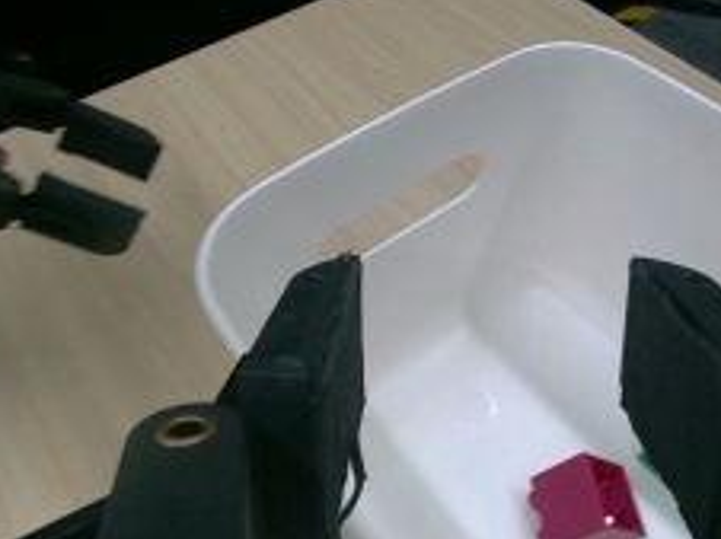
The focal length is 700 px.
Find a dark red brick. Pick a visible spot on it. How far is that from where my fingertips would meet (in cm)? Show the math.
Where the fingertips would meet: at (490, 304), depth ~ 11.2 cm
Dark red brick: at (585, 505), depth ~ 27.4 cm
Forward = object depth - fingertip depth = 27.4 - 11.2 = 16.2 cm
Right of the fingertips ~ 5.1 cm
Down from the fingertips ~ 9.0 cm
Straight-line distance = sqrt(forward**2 + right**2 + down**2) = sqrt(16.2**2 + 5.1**2 + 9.0**2) = 19.2 cm
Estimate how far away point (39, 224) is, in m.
0.255
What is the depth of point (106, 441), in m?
0.324
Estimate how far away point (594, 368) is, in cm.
34.0
